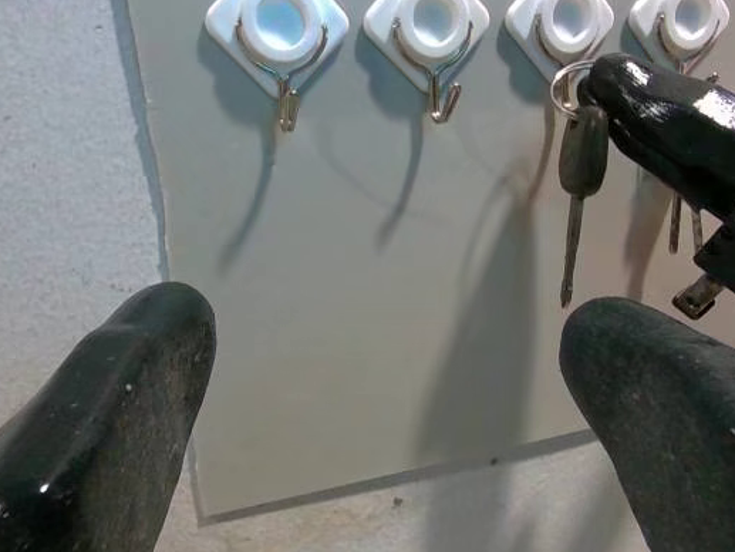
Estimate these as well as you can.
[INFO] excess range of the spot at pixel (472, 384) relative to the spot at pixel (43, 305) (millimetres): 61
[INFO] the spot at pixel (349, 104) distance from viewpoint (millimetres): 228
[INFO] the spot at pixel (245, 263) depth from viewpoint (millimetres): 231
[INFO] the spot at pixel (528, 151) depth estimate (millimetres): 254
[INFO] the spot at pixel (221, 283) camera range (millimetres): 230
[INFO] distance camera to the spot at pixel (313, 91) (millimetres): 223
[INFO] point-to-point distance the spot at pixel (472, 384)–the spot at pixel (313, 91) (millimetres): 150
